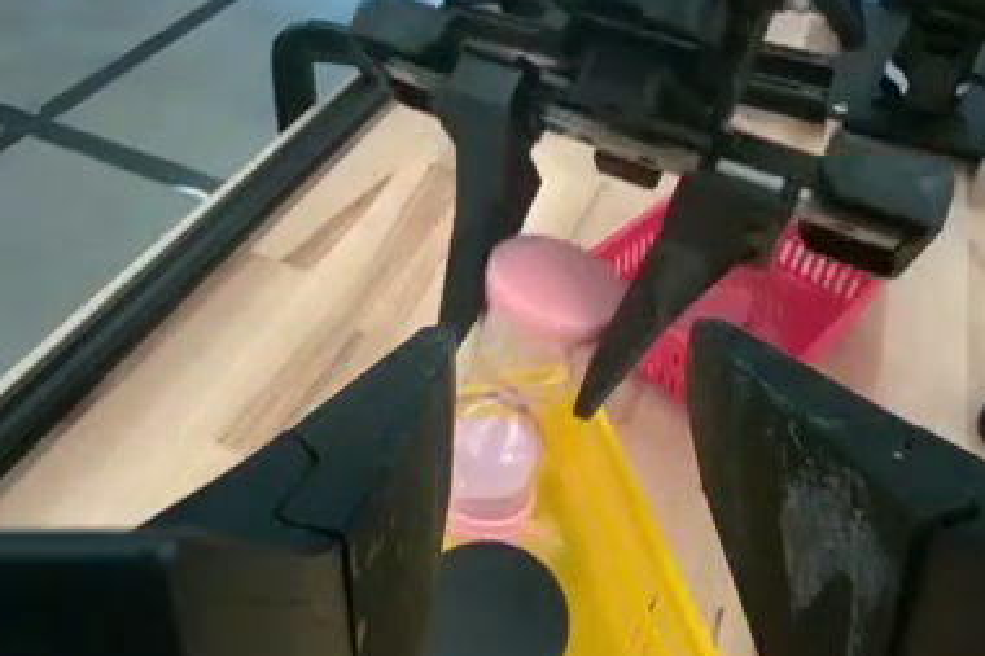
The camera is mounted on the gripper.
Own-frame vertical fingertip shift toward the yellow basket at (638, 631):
Down
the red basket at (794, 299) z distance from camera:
474 millimetres
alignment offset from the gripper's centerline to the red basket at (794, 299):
153 millimetres right, then 150 millimetres down
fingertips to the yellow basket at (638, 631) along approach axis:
144 millimetres
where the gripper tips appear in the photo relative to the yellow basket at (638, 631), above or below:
Above
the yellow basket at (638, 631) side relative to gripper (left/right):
Right
